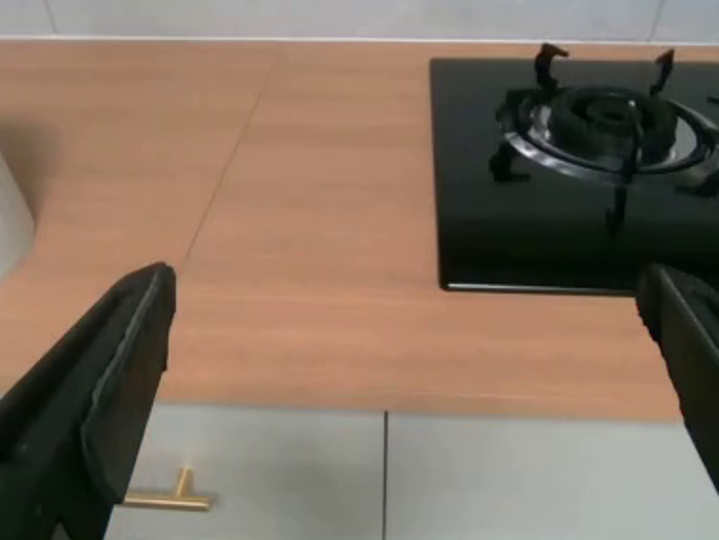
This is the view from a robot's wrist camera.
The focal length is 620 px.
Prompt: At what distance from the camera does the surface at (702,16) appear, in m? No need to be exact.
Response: 0.81 m

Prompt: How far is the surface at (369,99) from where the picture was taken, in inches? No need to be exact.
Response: 27 in

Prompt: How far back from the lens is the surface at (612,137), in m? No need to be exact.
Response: 0.58 m

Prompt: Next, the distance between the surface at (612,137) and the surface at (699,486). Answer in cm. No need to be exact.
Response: 31 cm

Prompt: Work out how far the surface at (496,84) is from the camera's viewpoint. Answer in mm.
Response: 710 mm

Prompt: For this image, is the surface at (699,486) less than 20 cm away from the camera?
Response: no

